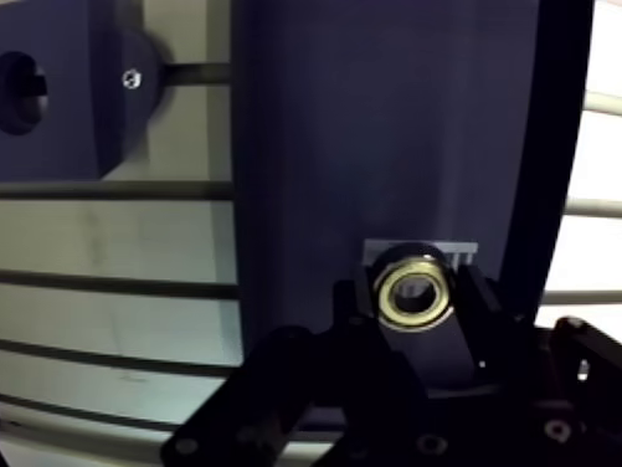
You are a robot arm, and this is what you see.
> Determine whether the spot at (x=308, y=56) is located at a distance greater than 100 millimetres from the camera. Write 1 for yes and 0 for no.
1
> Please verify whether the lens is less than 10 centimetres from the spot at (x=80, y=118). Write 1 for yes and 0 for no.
0
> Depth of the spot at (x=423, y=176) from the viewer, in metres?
0.188
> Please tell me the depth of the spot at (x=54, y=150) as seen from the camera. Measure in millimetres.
167
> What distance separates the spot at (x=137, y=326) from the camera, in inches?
9.1
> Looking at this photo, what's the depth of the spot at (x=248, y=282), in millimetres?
200
